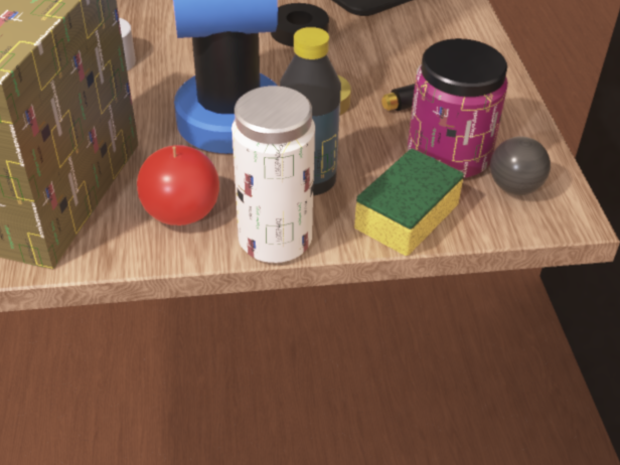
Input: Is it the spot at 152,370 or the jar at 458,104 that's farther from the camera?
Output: The spot at 152,370.
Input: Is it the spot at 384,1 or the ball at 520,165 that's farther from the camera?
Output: The spot at 384,1.
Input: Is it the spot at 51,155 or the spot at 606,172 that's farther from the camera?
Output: The spot at 606,172.
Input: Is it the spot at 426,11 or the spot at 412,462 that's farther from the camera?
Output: The spot at 412,462.
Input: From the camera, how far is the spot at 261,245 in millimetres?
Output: 734 mm.
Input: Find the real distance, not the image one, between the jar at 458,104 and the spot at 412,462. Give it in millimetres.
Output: 1018 mm.
